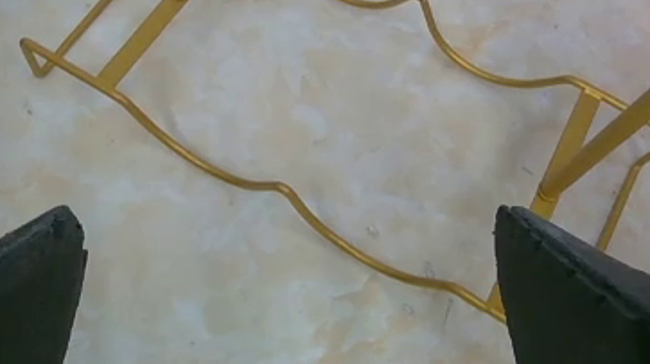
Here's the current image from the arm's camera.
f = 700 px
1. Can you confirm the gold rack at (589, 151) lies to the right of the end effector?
Yes
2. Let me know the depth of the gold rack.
323 mm
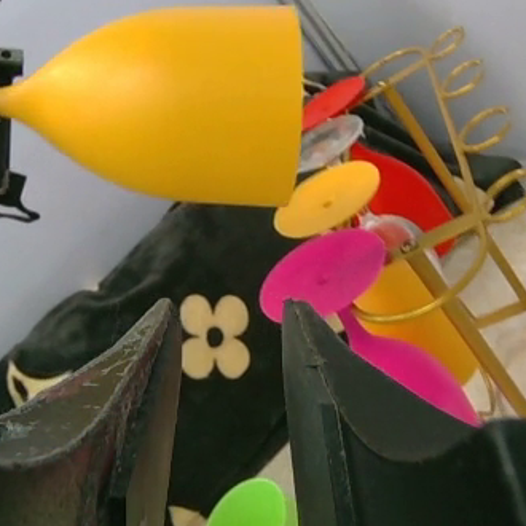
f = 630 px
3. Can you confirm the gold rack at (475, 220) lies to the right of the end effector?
Yes
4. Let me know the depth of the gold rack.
310 mm
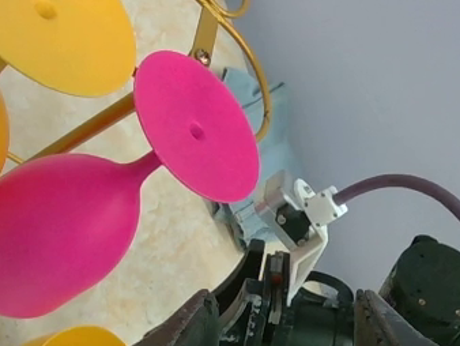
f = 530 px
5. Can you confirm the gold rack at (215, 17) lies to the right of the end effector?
No
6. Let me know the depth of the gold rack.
289 mm
